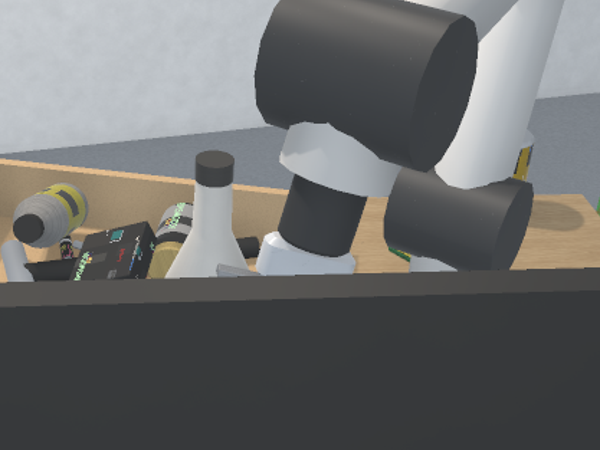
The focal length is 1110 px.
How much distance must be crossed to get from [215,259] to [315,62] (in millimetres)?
240

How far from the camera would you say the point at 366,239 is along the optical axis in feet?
4.457

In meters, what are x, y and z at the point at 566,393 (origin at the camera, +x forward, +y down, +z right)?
(0.565, 0.085, 0.134)

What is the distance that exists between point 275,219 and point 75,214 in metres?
0.233

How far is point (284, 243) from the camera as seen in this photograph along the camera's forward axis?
73.8 centimetres

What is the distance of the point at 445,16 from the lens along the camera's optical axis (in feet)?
2.218

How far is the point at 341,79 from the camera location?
0.673 m

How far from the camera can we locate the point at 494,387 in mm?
555

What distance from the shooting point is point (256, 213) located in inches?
51.13

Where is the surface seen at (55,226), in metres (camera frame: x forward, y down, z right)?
(1.178, 0.001, -0.262)

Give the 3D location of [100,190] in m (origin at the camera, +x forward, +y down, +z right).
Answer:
(1.302, -0.041, -0.236)

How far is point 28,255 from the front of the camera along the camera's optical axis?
4.137 feet

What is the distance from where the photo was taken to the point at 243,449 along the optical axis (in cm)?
54.8

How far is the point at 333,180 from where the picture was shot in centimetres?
70.0
